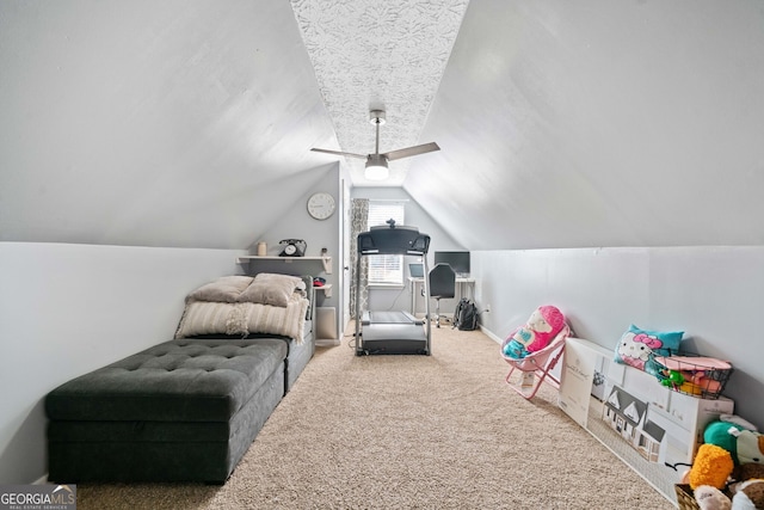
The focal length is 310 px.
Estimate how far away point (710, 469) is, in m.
1.336
